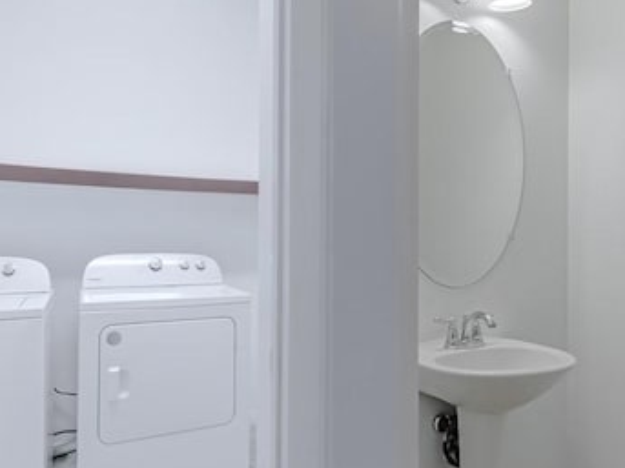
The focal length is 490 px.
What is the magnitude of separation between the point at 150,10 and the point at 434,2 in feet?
5.33

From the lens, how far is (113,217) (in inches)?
98.5

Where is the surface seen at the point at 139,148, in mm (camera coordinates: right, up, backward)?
(-891, 446, -2591)

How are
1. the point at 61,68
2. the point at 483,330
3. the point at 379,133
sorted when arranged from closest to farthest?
the point at 379,133
the point at 483,330
the point at 61,68

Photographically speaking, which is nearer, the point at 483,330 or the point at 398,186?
the point at 398,186

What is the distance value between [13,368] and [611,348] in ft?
7.09

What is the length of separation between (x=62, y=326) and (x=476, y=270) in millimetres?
1938

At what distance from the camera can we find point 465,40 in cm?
171

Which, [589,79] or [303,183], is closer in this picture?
[303,183]

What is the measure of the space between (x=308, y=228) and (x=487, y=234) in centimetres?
109

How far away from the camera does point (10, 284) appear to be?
2.18 meters

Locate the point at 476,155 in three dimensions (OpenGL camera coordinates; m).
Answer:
(0.60, 0.29, -1.76)

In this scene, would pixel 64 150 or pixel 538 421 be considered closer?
pixel 538 421

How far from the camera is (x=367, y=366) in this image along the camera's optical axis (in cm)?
83

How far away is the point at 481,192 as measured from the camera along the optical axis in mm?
1760

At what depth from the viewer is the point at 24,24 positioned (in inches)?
93.1

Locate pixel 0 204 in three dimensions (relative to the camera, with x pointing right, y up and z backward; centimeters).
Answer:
(-142, 13, -231)

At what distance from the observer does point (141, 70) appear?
2593 mm

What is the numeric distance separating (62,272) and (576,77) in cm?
243

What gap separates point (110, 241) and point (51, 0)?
3.88 ft

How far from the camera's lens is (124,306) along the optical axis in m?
1.99

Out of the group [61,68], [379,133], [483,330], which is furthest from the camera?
[61,68]

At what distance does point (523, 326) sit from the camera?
70.6 inches
